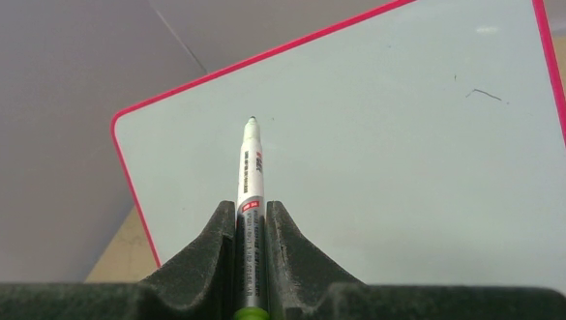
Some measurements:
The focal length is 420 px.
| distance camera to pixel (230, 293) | 10 cm |
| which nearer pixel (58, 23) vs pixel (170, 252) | pixel (170, 252) |
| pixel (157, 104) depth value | 43 cm |
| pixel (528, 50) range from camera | 30 cm |
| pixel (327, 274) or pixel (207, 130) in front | pixel (327, 274) |
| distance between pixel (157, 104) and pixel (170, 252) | 16 cm |
